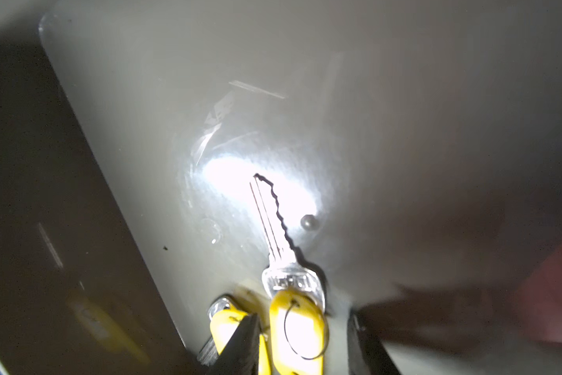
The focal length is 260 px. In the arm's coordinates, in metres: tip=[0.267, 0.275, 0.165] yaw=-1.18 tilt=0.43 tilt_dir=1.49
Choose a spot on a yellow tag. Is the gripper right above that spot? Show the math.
Yellow tag: pixel (297, 320)
Where the gripper would land: (303, 326)
Error right in the picture ≈ -0.003 m
Error up in the picture ≈ 0.001 m
Picture right, in the arm's axes = (cos(yaw), sin(yaw)) = (cos(-1.18), sin(-1.18)) = (0.381, -0.925)
Picture up, in the arm's axes = (-sin(yaw), cos(yaw)) = (0.925, 0.381)
Move = error right × picture right + error up × picture up = -0.003 × (0.381, -0.925) + 0.001 × (0.925, 0.381) = (0.000, 0.003) m
New position = tip + move = (0.267, 0.275) + (0.000, 0.003) = (0.267, 0.278) m
Length of the move = √(0.000² + 0.003²) = 0.003 m
Lined up (within 0.02 m)? 0.003 < 0.02, so yes
